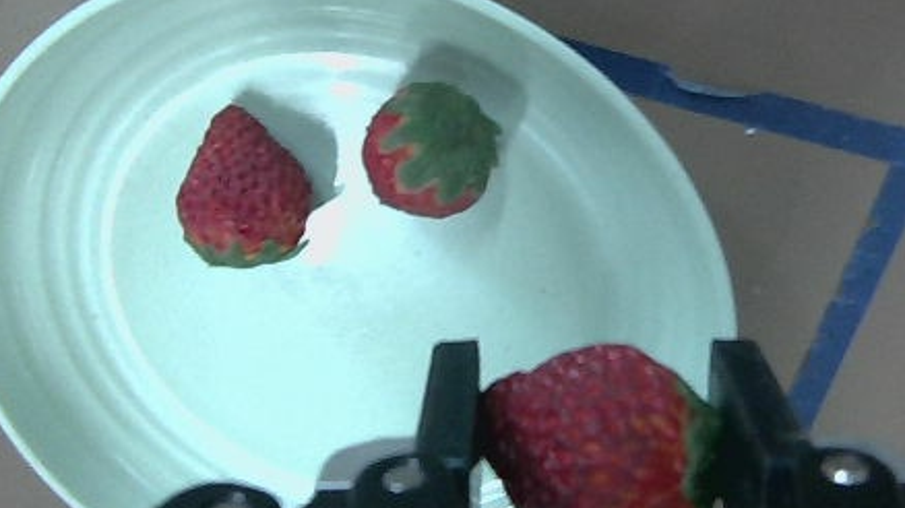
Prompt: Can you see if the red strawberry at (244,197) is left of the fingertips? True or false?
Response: True

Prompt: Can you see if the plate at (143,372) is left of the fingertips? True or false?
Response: True

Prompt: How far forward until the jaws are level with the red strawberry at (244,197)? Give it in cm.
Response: Roughly 6.9 cm ahead of the tips.

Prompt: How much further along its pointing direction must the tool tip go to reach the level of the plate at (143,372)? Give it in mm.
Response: 103 mm in the pointing direction.

